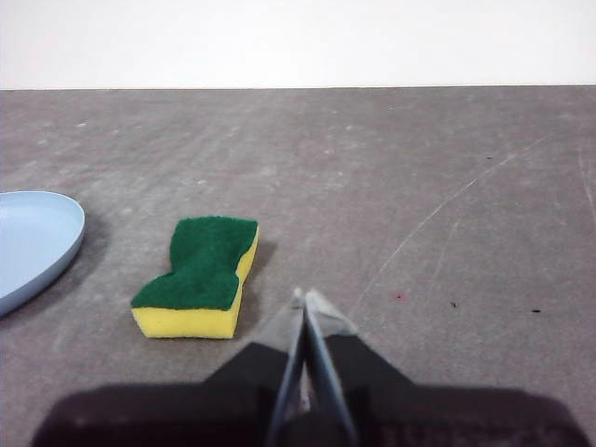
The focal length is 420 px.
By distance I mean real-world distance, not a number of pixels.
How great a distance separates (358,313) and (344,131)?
34.1 cm

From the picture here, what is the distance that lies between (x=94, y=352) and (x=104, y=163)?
325 millimetres

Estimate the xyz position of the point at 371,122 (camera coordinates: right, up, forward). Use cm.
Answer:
(10.5, 14.5, 60.1)

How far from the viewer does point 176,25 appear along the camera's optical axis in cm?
76.1

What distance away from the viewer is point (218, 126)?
62.5 cm

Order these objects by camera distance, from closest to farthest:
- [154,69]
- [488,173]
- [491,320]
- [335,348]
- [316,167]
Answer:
[335,348] < [491,320] < [488,173] < [316,167] < [154,69]

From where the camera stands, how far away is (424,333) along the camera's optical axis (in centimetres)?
27.5

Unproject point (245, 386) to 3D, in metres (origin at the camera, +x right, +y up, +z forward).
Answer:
(-0.007, -0.022, 0.058)

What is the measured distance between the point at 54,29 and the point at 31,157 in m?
0.382

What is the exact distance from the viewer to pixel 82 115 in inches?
28.08

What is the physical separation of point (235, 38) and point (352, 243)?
0.544m

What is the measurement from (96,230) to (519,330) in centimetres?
36.7

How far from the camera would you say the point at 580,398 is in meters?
0.228

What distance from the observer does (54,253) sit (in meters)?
0.369

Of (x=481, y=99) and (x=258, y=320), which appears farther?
(x=481, y=99)

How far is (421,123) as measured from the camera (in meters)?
0.584

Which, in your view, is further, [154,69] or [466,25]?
[154,69]

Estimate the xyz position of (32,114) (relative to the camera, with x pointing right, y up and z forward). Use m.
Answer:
(-0.457, 0.187, 0.738)

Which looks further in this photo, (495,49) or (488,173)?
(495,49)

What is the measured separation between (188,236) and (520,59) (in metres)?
0.627

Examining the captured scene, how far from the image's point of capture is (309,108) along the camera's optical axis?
67.5 centimetres

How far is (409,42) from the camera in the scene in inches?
27.45

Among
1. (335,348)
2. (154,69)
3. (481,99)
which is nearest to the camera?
(335,348)
